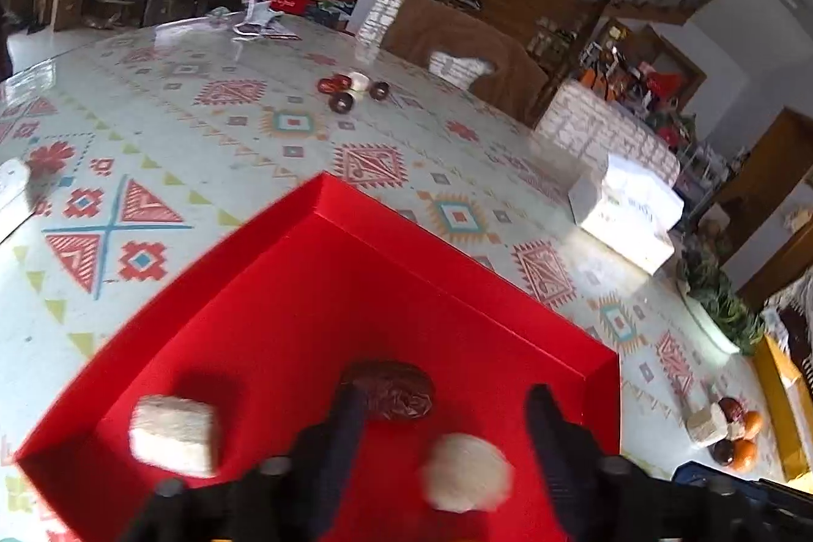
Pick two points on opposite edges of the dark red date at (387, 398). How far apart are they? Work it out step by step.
Real size ~ 2.7 cm
Opposite edges: (387, 360), (387, 419)
Size in pixels = 419 - 360 = 59 px
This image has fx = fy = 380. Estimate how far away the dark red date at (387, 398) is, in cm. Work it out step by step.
Distance from the camera = focal length * real size / size in pixels = 380 * 2.7 / 59 = 17.4 cm
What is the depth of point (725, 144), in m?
3.253
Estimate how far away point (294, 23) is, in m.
0.556
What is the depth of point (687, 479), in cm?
13.3
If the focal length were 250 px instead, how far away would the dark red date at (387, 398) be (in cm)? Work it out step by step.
Distance from the camera = focal length * real size / size in pixels = 250 * 2.7 / 59 = 11.4 cm
